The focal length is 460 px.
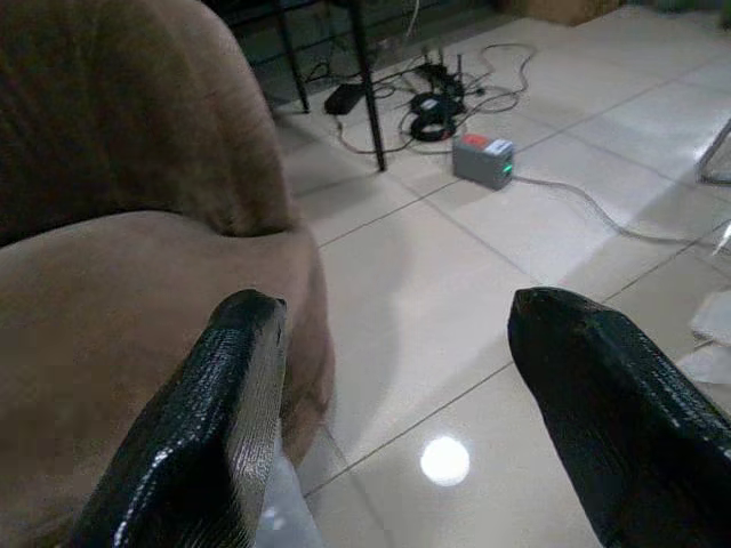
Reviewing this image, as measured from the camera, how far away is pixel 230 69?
590 millimetres

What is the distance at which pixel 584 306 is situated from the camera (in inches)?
3.20

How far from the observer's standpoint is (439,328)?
0.97 metres

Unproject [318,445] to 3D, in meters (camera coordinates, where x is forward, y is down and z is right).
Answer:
(0.829, 0.311, -0.083)

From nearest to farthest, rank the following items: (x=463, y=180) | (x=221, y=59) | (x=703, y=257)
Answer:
(x=221, y=59), (x=703, y=257), (x=463, y=180)

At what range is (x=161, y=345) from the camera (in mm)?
523

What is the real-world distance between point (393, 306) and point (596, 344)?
96.4cm

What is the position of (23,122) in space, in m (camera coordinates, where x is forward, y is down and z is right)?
(0.695, -0.224, -0.510)

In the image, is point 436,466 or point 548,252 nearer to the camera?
point 436,466

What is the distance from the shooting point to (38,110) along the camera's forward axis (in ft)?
2.27

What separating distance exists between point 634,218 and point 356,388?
0.79m

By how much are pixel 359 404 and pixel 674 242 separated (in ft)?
2.62

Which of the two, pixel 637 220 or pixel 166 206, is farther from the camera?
pixel 637 220

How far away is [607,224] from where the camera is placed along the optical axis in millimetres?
1126

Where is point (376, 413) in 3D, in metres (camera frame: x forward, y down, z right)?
(0.857, 0.262, 0.022)

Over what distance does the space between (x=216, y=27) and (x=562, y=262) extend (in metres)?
0.84

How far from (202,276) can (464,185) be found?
0.90 metres

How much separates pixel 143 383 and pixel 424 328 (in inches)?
23.72

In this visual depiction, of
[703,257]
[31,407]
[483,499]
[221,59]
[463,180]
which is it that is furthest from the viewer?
[463,180]

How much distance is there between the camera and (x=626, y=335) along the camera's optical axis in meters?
0.07

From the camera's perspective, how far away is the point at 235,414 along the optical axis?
0.209 ft

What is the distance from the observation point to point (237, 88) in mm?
586

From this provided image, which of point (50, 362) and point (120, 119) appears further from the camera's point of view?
point (120, 119)
